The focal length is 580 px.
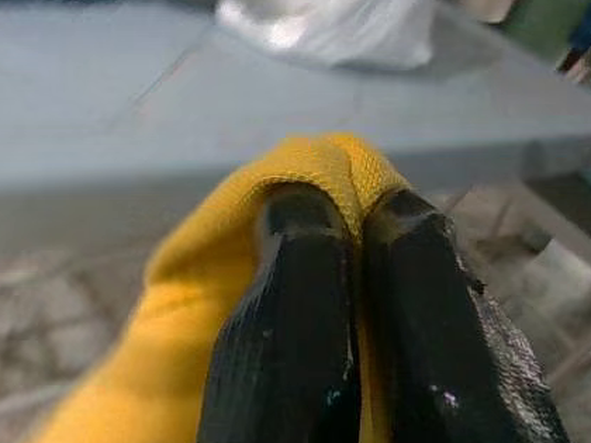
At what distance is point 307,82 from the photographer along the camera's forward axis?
374mm

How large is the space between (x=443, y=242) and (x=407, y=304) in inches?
0.49

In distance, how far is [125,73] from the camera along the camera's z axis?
12.30 inches

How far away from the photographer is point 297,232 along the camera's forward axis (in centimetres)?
7.5

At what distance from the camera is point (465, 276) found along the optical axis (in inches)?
2.73

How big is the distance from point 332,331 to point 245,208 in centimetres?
3.6

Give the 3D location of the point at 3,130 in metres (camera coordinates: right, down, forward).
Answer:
(-0.125, -0.039, 0.246)

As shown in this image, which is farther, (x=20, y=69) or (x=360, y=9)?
(x=360, y=9)

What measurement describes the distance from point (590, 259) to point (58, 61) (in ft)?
3.118

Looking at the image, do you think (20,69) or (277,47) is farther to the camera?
(277,47)

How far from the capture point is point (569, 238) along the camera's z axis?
101.0cm

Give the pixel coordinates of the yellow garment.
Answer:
(127, 438)

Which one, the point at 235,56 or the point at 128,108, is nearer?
the point at 128,108

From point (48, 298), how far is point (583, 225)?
967 mm

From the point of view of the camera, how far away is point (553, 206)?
3.415 feet

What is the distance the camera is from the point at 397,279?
68 millimetres

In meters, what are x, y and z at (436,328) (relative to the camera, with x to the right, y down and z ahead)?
(0.015, 0.011, 0.063)

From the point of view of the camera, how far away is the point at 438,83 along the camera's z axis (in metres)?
0.445
